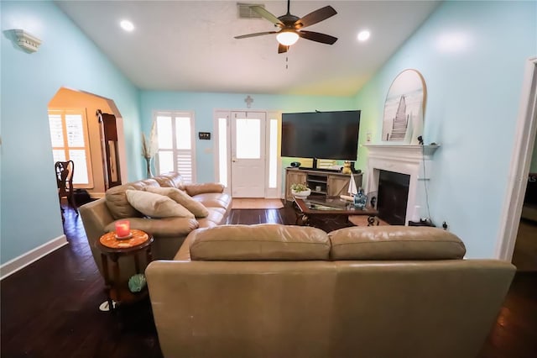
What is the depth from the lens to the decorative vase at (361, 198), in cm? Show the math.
Opposite edges: (361, 188), (361, 209)
Real size parallel to the image plane ≈ 27.5 cm
Size in pixels = 209 - 188 = 21 px
Focal length ≈ 220 px
Depth = focal length · real size / size in pixels = 220 · 27.5 / 21 = 288.1 cm
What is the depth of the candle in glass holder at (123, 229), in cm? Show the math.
Opposite edges: (122, 220), (122, 238)
Real size parallel to the image plane ≈ 12.4 cm
Size in pixels = 238 - 220 = 18 px
Depth = focal length · real size / size in pixels = 220 · 12.4 / 18 = 151.6 cm
